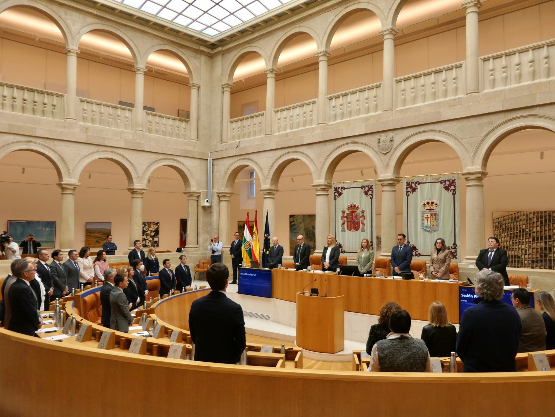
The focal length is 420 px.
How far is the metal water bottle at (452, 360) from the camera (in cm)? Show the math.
Endpoints: (453, 351), (453, 372)
Real size: about 16.7 cm
Size in the image = 372 - 351 = 21 px
Depth = focal length * real size / size in the image = 420 * 16.7 / 21 = 334.0 cm
